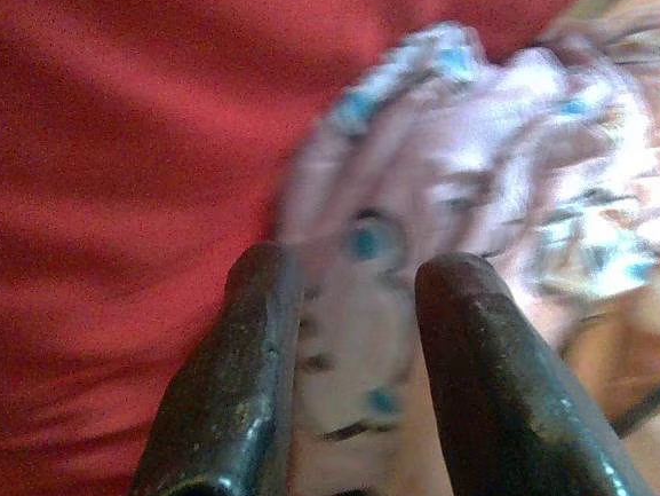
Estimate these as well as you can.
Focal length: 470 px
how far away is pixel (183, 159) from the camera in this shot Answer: 8.9 inches
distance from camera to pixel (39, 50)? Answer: 5.6 inches
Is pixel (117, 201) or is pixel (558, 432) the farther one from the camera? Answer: pixel (117, 201)
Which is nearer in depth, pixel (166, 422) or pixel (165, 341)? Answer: pixel (166, 422)
